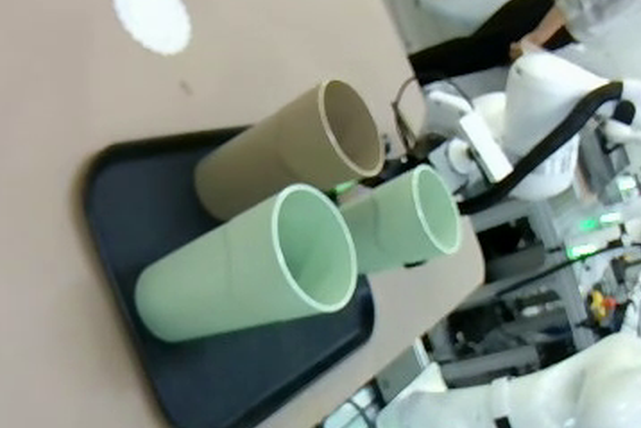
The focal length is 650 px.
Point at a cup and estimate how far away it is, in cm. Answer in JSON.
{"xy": [321, 144], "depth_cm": 49.8}
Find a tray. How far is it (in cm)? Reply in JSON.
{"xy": [217, 385], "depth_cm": 54.9}
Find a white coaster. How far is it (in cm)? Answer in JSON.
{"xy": [149, 9], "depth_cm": 58.9}
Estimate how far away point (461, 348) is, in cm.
276.6
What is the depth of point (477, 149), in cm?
66.8
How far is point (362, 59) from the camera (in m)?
0.924
